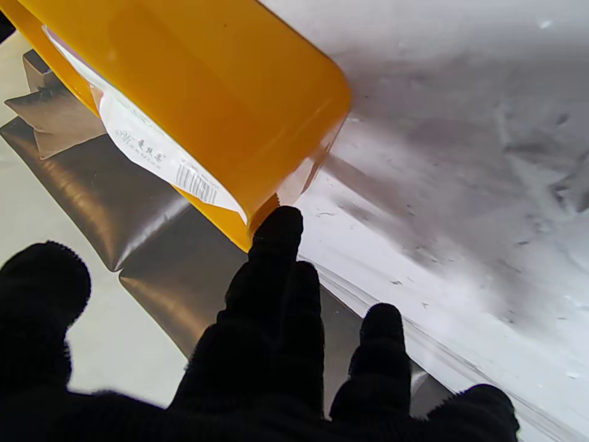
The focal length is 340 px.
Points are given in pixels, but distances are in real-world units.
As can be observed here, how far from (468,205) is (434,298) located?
4.18 inches

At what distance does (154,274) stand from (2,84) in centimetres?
54.3

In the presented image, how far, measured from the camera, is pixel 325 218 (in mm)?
243

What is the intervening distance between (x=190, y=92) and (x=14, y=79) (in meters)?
0.81

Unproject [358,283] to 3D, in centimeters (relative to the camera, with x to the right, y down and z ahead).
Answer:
(5.9, 5.8, 31.5)

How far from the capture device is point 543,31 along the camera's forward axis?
7.2cm

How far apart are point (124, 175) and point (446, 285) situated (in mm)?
515

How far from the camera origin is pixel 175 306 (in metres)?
0.44

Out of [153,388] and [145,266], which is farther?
[145,266]

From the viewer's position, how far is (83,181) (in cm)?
53.0

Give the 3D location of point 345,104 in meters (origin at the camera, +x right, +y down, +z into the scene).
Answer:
(0.017, -0.038, 0.111)

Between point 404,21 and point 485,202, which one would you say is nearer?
point 404,21

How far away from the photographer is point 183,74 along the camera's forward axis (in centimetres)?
8.9

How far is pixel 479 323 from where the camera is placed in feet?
0.65

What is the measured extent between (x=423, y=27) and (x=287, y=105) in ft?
0.13

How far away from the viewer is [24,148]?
1.842 feet

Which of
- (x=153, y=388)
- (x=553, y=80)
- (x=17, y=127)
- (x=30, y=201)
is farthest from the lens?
(x=17, y=127)

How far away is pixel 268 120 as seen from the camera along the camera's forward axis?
0.307 feet

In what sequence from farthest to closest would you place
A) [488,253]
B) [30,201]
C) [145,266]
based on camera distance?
[30,201] → [145,266] → [488,253]

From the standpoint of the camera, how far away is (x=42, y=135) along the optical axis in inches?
22.64

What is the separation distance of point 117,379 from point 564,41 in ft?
1.61

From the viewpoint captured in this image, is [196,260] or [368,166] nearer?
[368,166]

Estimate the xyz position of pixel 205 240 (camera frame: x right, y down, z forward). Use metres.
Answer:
(-0.130, 0.028, 0.483)
